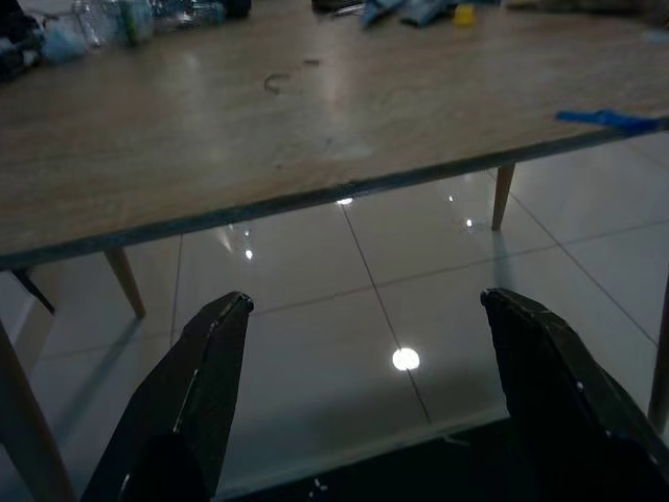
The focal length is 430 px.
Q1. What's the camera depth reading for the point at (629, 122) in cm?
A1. I'd estimate 32.0 cm.

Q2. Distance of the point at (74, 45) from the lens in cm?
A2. About 60.1 cm.

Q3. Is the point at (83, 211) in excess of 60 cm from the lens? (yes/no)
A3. No

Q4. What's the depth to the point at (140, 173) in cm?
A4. The camera is 35.1 cm from the point at (140, 173).

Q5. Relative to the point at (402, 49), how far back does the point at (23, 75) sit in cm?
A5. I'd say 7.8 cm.

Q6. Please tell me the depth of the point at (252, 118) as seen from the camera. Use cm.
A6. The camera is 40.8 cm from the point at (252, 118).

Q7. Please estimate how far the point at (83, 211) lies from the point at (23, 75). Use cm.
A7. Somewhere around 42.2 cm.

